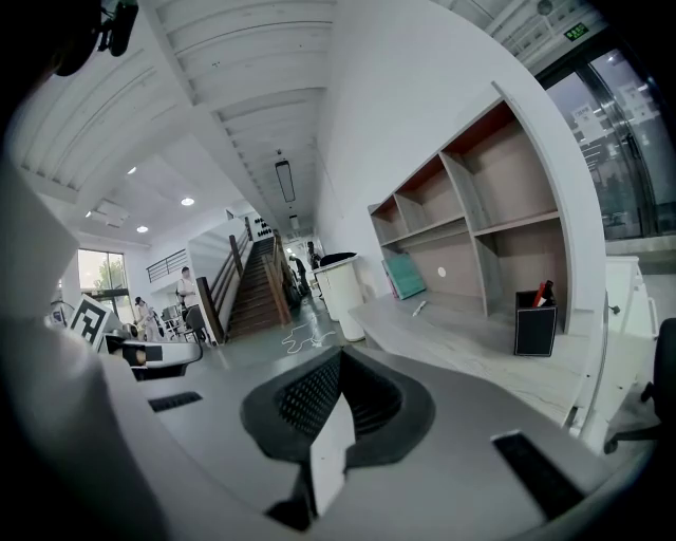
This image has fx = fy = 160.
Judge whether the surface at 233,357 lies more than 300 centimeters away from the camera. No
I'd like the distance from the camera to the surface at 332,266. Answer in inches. Maybe 51.9 inches.
